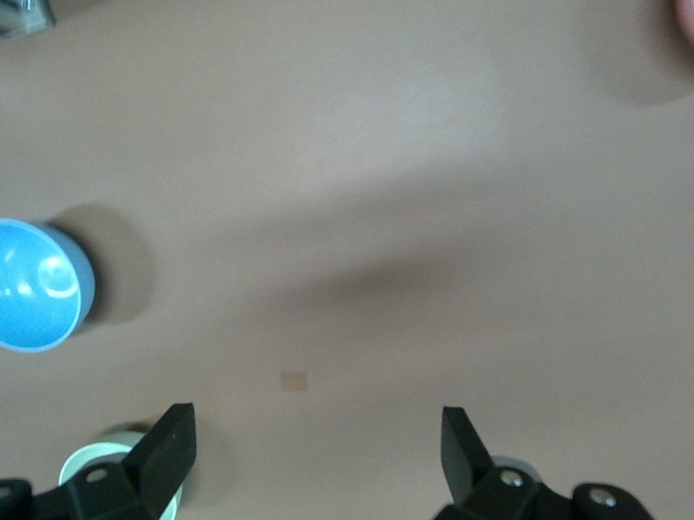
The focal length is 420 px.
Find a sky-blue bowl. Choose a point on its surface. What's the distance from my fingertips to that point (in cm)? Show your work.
Where the fingertips would meet: at (322, 414), depth ≈ 16.4 cm
Sky-blue bowl: at (47, 273), depth ≈ 45.5 cm
Forward = object depth - fingertip depth = 45.5 - 16.4 = 29.1 cm
Right of the fingertips ≈ -32.1 cm
Down from the fingertips ≈ -4.7 cm
Straight-line distance = sqrt(forward^2 + right^2 + down^2) = sqrt(29.1^2 + (-32.1)^2 + (-4.7)^2) = 43.6 cm
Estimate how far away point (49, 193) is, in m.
0.444
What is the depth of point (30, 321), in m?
0.454
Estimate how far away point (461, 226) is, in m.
0.415
